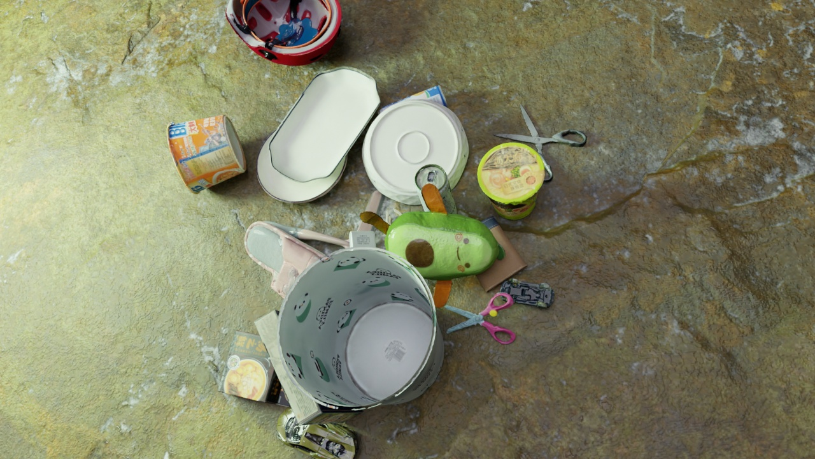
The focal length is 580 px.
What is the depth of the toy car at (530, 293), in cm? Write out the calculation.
Opposite edges: (500, 288), (554, 297)
Real size parallel to the image plane ≈ 9.4 cm
Size in pixels = √((554 - 500)² + (297 - 288)²) = 55 px
Depth = focal length × real size / size in pixels = 580 × 9.4 / 55 = 99.1 cm
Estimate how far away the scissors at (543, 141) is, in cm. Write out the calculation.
Opposite edges: (496, 133), (549, 180)
Real size parallel to the image plane ≈ 13.4 cm
Size in pixels = √((549 - 496)² + (180 - 133)²) = 71 px
Depth = focal length × real size / size in pixels = 580 × 13.4 / 71 = 109.5 cm
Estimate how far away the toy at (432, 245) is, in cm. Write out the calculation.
Opposite edges: (362, 212), (443, 306)
Real size parallel to the image plane ≈ 21.1 cm
Size in pixels = √((443 - 362)² + (306 - 212)²) = 124 px
Depth = focal length × real size / size in pixels = 580 × 21.1 / 124 = 98.7 cm
